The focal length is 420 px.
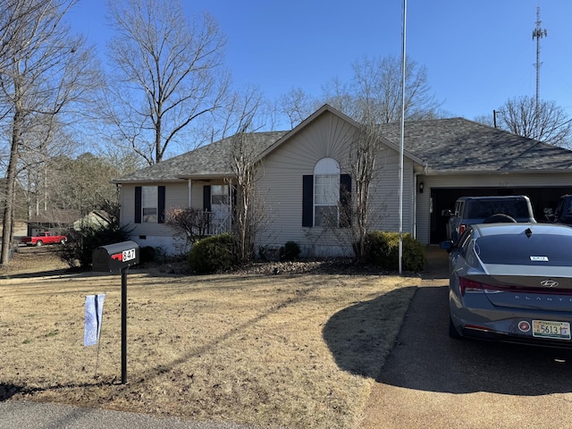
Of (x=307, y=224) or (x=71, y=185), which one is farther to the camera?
(x=71, y=185)

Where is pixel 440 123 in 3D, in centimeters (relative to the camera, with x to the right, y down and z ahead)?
(694, -408, 1873)

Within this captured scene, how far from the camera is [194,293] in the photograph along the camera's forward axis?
30.3 feet

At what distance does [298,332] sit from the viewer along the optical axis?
5828mm

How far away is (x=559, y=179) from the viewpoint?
13.6 m

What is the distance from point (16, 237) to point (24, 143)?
2612 cm

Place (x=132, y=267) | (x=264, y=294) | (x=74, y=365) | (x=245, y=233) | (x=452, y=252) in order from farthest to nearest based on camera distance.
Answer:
1. (x=132, y=267)
2. (x=245, y=233)
3. (x=264, y=294)
4. (x=452, y=252)
5. (x=74, y=365)

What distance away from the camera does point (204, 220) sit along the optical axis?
1589 centimetres

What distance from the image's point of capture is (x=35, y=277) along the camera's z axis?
16.4 metres

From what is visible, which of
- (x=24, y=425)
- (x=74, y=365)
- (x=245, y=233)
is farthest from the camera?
(x=245, y=233)

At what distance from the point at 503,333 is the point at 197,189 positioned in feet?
49.6

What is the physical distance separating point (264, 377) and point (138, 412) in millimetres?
1230

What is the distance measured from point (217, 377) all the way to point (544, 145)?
15849mm

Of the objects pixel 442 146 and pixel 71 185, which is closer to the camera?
pixel 442 146

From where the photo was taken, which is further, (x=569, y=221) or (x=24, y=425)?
(x=569, y=221)

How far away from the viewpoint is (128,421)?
11.4 feet

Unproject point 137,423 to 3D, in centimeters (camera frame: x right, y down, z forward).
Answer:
(-124, 173, 346)

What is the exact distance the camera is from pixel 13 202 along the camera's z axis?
2225cm

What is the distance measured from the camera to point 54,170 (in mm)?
21281

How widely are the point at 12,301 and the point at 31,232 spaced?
3161cm

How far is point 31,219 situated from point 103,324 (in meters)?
29.1

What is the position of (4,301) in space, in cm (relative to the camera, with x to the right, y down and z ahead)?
(-619, 191, 913)

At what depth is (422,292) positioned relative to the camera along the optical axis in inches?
332
